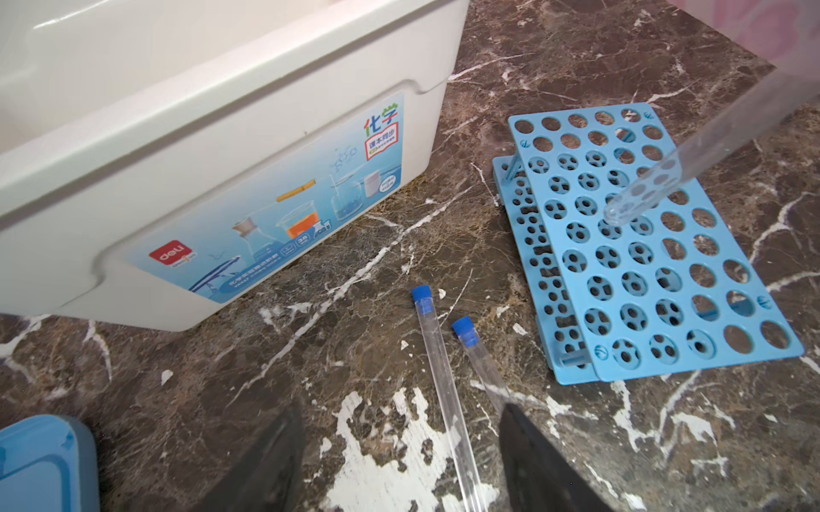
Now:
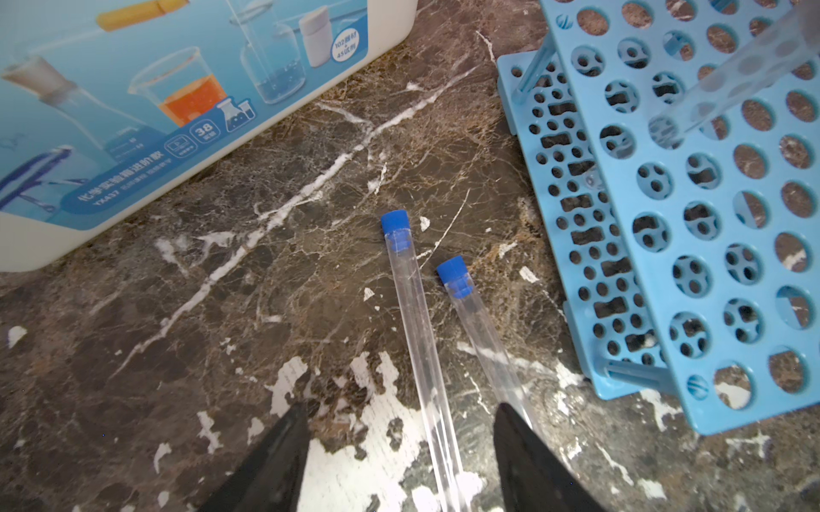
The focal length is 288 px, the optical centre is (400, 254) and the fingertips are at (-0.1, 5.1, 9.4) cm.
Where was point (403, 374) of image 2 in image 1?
[431, 404]
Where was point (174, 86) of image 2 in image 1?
[296, 220]
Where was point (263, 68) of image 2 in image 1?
[341, 203]
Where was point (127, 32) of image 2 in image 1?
[286, 200]
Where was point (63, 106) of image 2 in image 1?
[247, 236]
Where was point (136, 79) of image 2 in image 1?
[281, 219]
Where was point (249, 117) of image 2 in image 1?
[327, 229]
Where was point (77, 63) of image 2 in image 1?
[261, 216]
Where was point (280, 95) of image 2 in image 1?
[347, 214]
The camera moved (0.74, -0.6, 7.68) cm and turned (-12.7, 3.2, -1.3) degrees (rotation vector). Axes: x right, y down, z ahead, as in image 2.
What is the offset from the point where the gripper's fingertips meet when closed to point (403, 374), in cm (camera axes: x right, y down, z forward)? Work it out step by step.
Same point in image 1: (431, 404)
Lens distortion: small, but non-square pixels can throw off triangulation
Estimated depth ≈ 15.8 cm
Right of the camera ≈ 0.2 cm
Down from the camera ≈ 6.1 cm
From the fingertips = (right, down, depth) - fingertips = (0.2, 6.1, 15.8) - (-0.1, 5.1, 9.4) = (0.3, 1.0, 6.4) cm
Between the fingers? no
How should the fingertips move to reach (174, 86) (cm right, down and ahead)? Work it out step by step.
Same point in image 1: (296, 220)
Lens distortion: small
Without the rotation = (296, 220) rotated by (12.7, -3.2, 1.3) degrees = (273, 148)
Disparity in x = 273 - 174 = 99 px
Pixels from centre = 273 - 400 = -127 px
Depth = (focal length · move right - pixels from centre · move ahead) / disparity = (288 · 0.74 - (-127) · 7.68) / 99 = (213.12 - (-975.36)) / 99 = 1188.48 / 99 = 12.0 cm
Right of the camera ≈ -9.4 cm
Down from the camera ≈ -6.6 cm
From the fingertips = (right, down, depth) - fingertips = (-9.4, -6.6, 12.0) - (-0.1, 5.1, 9.4) = (-9.3, -11.7, 2.6) cm
Between the fingers? no
